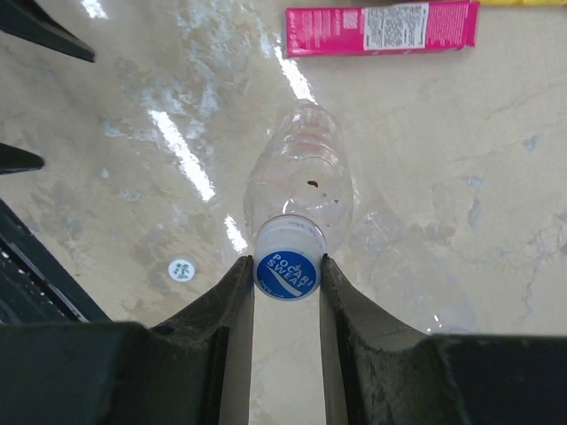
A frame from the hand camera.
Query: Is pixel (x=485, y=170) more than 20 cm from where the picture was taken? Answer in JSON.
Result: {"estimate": true}
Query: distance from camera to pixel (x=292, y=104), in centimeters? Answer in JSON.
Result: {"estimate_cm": 34.1}
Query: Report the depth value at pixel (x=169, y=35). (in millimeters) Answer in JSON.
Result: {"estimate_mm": 311}
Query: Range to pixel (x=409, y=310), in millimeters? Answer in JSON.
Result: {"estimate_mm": 448}
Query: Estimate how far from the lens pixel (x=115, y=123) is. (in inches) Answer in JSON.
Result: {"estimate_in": 13.2}
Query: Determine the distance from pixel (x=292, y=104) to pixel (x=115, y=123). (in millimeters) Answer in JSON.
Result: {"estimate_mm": 173}
